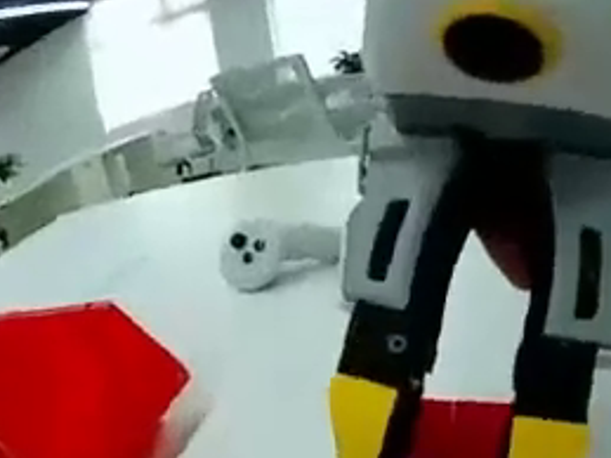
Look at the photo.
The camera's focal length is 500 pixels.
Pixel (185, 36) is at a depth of 15.6 feet.
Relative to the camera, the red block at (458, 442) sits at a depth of 0.5 feet.
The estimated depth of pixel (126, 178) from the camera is 14.3 feet.
